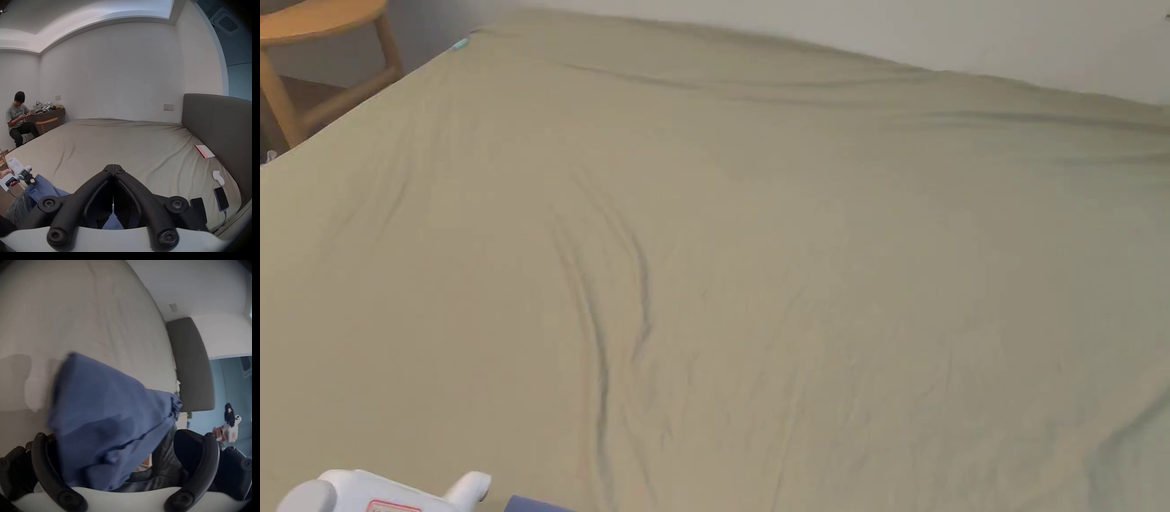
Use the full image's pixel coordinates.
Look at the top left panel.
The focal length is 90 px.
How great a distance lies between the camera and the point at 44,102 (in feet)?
5.652

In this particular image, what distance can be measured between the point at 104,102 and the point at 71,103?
749mm

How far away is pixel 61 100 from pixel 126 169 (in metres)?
1.941

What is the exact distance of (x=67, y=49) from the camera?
4.096 ft

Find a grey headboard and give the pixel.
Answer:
(222, 135)

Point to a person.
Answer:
(19, 118)

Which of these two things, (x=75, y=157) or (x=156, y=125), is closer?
(x=75, y=157)

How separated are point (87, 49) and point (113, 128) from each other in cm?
152.8

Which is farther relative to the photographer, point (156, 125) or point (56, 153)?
point (156, 125)

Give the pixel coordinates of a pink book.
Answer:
[205, 150]

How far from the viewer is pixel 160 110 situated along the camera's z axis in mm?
1441

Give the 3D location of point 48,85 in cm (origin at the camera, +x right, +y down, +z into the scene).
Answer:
(-182.5, -100.6, 155.3)

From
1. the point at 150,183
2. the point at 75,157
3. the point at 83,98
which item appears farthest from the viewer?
the point at 83,98

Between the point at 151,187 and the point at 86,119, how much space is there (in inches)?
60.57

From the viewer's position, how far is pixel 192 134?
3.314ft

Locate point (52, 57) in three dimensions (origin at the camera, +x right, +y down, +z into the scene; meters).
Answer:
(-1.697, -1.692, 1.310)

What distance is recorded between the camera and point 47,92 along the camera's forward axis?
5.292ft

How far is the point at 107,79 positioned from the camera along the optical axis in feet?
4.578

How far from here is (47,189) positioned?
0.961 feet

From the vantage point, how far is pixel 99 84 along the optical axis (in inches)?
56.73
